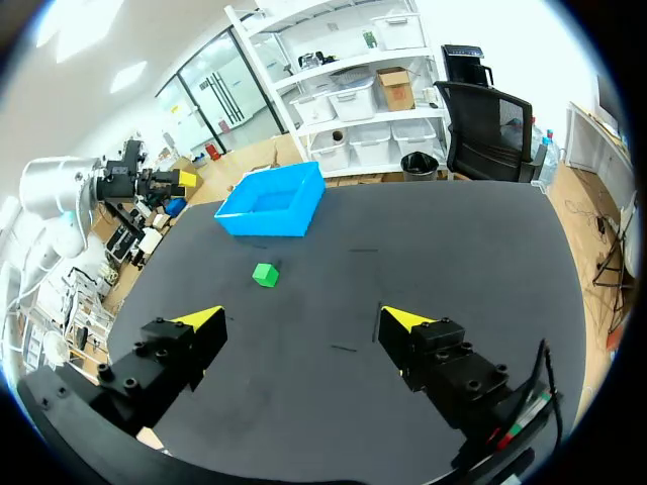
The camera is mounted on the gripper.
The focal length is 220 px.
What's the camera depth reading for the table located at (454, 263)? Measured from the camera, the table located at (454, 263) is 26.0 cm away.
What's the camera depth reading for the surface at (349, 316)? Measured from the camera, the surface at (349, 316) is 27.6 cm away.
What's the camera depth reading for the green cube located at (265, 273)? Measured from the camera, the green cube located at (265, 273) is 34.9 cm away.
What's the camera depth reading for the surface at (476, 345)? Measured from the camera, the surface at (476, 345) is 17.5 cm away.
